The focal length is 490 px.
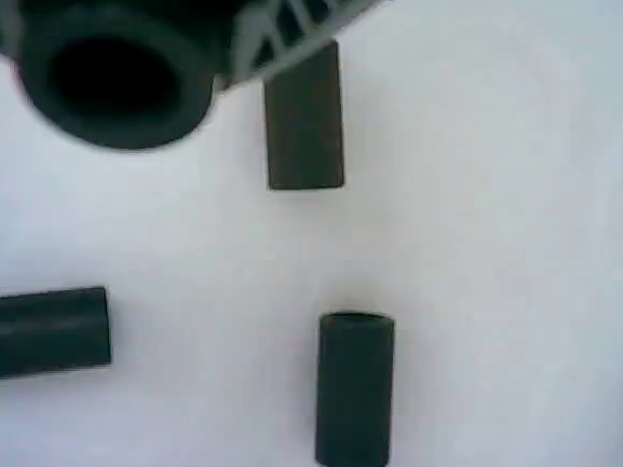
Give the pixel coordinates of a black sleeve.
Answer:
(114, 74)

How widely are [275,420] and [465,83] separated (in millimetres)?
211

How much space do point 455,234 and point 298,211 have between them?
0.283 ft

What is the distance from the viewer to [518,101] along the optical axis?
0.880 ft

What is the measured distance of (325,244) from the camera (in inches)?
10.67

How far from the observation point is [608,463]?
244 millimetres

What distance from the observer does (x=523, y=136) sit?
266 millimetres

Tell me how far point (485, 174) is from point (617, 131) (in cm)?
7.2

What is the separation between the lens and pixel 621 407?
0.809ft

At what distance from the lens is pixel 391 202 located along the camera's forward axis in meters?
0.270

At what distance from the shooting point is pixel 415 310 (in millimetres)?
262

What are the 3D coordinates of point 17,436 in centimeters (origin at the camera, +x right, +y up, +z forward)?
(-16.4, -11.3, 27.7)

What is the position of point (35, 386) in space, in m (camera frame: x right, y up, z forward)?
(-0.155, -0.086, 0.279)

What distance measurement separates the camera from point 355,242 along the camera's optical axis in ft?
0.884

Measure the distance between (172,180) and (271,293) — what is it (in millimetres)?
88
